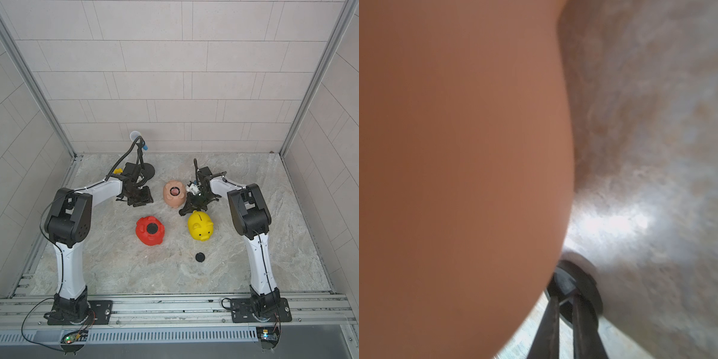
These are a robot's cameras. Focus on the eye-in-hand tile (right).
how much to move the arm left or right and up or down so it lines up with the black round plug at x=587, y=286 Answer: right by 9 millimeters; up by 13 millimeters
